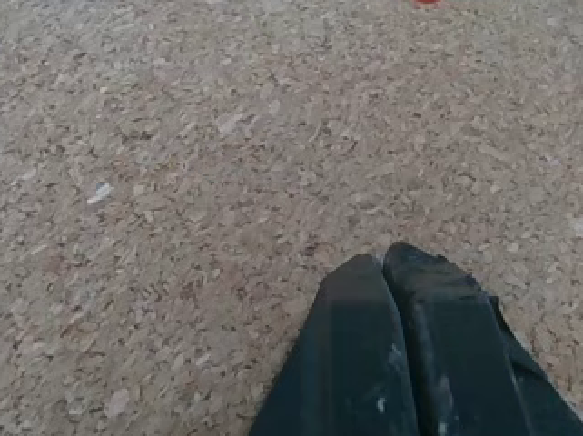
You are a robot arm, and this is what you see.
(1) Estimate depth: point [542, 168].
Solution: 4.7 in
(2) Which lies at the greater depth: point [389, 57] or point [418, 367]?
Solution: Point [389, 57]
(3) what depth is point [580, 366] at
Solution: 3.8 in
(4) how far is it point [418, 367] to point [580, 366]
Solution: 1.6 in
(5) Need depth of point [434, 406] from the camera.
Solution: 2.4 in
